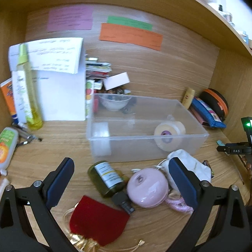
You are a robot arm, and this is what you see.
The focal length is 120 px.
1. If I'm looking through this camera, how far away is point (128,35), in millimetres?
291 millimetres
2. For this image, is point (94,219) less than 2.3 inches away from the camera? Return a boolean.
false
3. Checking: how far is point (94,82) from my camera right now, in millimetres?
277 millimetres
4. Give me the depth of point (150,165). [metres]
0.238 metres
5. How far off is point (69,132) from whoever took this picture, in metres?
0.268 metres
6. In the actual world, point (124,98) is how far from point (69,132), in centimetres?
16.4 centimetres
